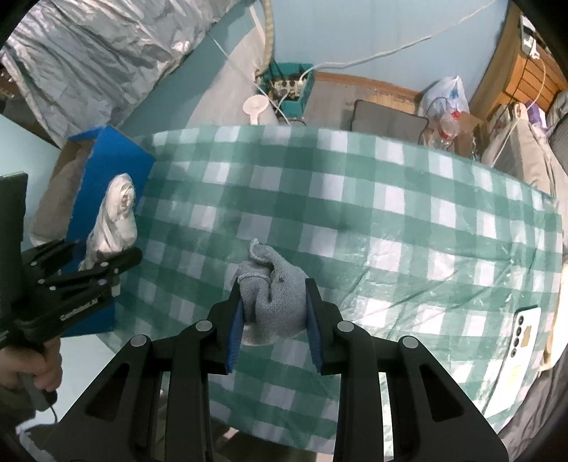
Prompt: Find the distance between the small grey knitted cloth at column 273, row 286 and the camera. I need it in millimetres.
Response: The small grey knitted cloth at column 273, row 286 sits about 102 millimetres away.

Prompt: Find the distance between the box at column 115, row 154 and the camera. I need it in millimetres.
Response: The box at column 115, row 154 sits about 230 millimetres away.

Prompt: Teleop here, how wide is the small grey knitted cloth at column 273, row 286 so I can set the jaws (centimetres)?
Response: Maybe 3.2 centimetres.

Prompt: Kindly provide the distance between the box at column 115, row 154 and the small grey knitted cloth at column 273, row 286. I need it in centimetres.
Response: Around 28.6 centimetres, point to point.

